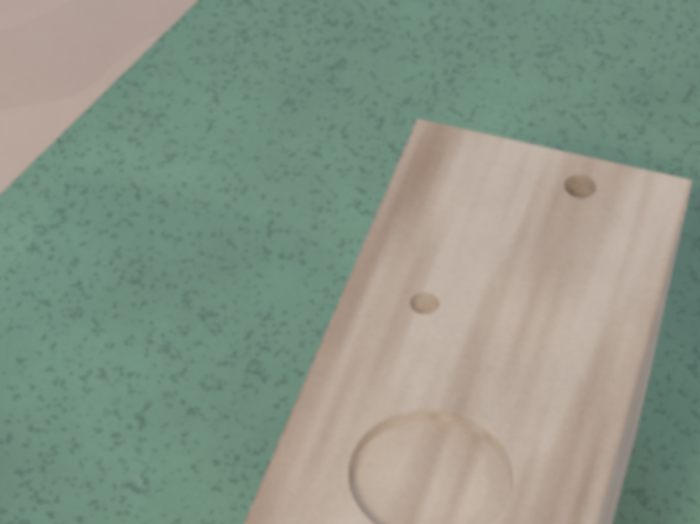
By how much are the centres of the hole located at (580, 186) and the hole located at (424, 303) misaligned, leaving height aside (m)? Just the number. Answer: 0.042
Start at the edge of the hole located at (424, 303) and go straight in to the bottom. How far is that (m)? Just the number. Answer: 0.003
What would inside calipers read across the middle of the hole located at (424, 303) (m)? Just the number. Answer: 0.005
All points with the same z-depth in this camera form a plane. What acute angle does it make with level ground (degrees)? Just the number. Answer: 43
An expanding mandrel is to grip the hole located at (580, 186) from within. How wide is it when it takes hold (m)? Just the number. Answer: 0.006
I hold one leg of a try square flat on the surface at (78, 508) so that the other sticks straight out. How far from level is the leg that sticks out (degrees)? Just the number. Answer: 90
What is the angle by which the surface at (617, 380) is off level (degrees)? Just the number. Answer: 0
